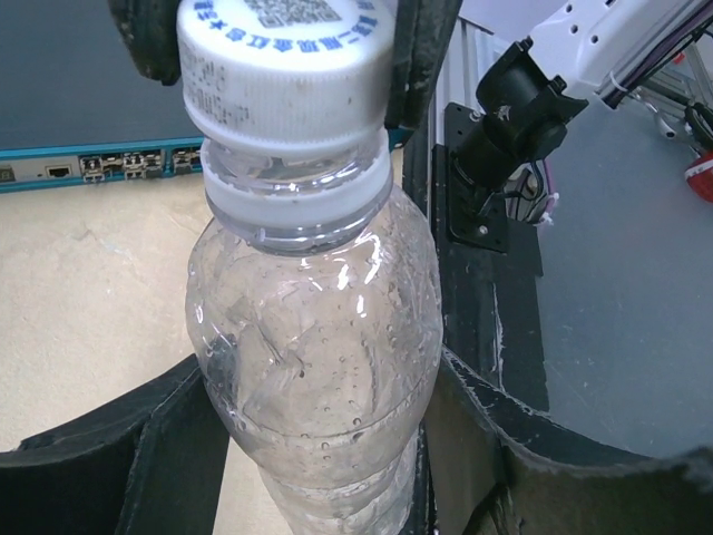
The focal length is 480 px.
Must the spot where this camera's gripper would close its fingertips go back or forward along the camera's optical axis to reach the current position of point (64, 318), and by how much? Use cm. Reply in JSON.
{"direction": "forward", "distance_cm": 17.3}

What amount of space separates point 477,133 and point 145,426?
1.531 feet

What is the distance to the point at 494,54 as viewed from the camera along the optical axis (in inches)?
26.95

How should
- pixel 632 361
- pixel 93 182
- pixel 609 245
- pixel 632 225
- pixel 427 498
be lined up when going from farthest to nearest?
pixel 632 225, pixel 609 245, pixel 632 361, pixel 93 182, pixel 427 498

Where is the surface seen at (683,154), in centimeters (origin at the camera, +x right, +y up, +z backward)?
(51.4, 17.8, -75.1)

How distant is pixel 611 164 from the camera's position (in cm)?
65.7

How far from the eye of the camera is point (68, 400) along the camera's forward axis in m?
0.299

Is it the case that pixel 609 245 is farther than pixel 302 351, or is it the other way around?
pixel 609 245

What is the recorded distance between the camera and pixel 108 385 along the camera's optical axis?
0.312 m

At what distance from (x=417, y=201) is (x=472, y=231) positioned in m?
0.065

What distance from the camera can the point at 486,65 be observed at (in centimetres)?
66.2

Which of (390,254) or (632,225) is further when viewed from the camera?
(632,225)

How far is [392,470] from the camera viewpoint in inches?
5.10

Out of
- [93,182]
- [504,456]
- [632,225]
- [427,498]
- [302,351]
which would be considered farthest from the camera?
[632,225]

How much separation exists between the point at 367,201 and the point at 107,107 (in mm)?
359

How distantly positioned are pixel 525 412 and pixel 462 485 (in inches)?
0.70

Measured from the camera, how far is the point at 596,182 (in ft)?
2.045

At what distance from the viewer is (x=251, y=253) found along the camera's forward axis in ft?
0.275

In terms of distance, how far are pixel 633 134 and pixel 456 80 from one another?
12.23 inches

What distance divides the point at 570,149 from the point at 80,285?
23.24 inches

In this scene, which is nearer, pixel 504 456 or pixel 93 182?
pixel 504 456

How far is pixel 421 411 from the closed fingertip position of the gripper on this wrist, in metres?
0.044

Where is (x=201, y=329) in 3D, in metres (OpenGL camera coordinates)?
(-0.031, -0.013, -0.097)

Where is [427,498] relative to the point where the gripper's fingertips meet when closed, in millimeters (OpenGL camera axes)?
(59, -143, -199)

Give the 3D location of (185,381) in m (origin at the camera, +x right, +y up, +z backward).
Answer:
(-0.037, -0.025, -0.104)

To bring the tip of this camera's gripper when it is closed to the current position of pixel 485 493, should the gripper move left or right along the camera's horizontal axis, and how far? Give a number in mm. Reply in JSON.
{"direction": "right", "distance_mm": 27}

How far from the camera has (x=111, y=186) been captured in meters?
0.379
